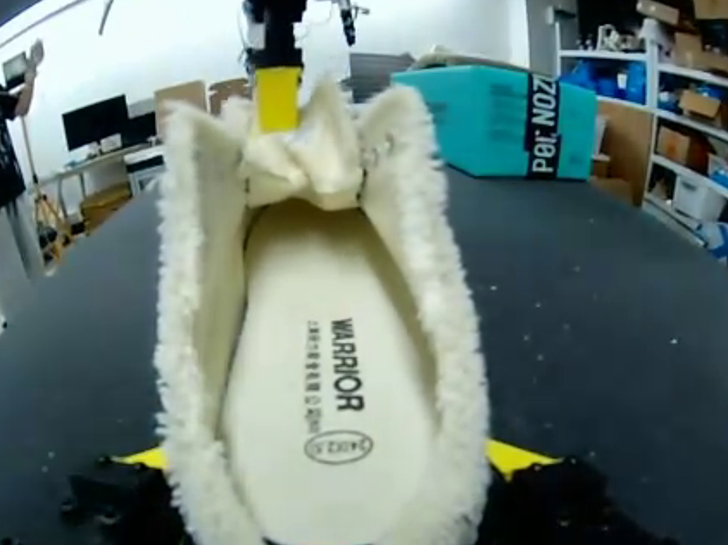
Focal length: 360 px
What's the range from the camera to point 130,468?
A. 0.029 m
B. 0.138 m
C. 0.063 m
C
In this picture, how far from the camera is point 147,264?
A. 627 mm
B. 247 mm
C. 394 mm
B
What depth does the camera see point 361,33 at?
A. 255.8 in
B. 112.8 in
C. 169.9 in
B
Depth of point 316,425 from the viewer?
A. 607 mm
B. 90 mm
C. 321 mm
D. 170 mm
B
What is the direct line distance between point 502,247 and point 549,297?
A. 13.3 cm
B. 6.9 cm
B
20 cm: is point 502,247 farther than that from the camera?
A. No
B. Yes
B
